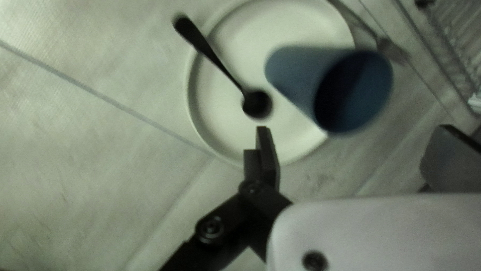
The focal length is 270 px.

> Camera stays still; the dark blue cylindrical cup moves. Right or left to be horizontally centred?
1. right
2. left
2. left
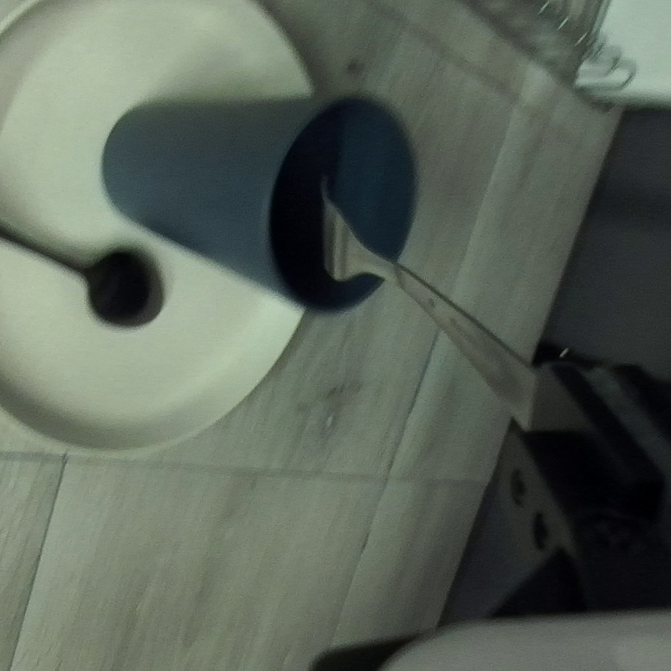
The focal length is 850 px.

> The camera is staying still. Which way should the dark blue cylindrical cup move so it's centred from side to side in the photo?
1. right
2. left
1. right
